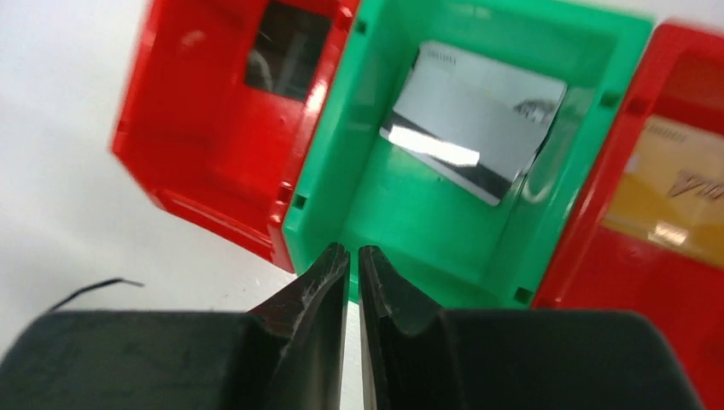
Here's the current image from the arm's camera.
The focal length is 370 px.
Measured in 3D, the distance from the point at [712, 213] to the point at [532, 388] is 23cm.
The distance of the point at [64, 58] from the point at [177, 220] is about 18cm.
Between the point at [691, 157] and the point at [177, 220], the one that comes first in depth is the point at [691, 157].
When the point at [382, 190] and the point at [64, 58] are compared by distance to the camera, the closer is the point at [382, 190].
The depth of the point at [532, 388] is 3cm.
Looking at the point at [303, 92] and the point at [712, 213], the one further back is the point at [303, 92].
